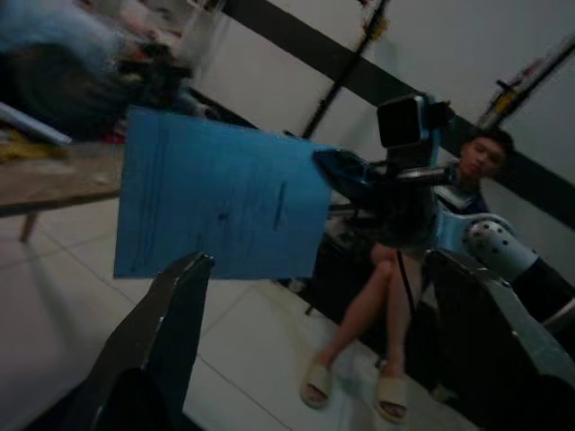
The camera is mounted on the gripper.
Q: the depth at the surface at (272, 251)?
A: 10.9 in.
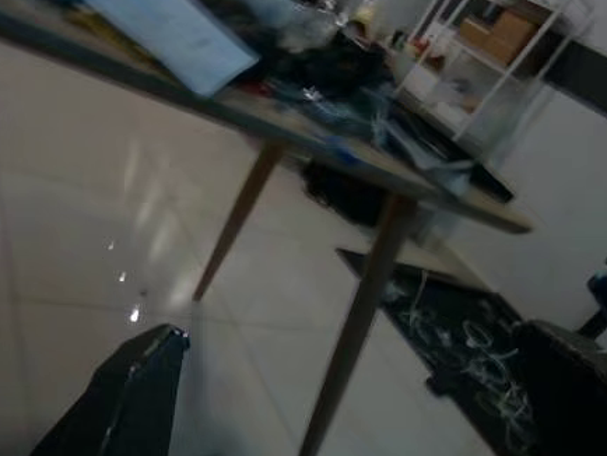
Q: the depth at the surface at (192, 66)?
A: 20.5 in.
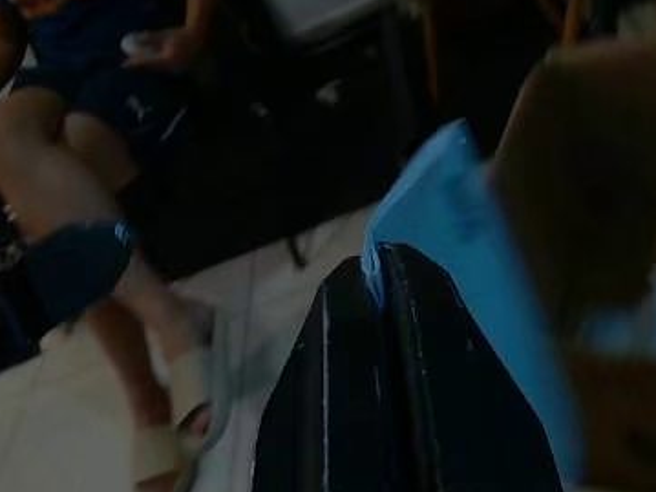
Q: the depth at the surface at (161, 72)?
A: 50.7 in.
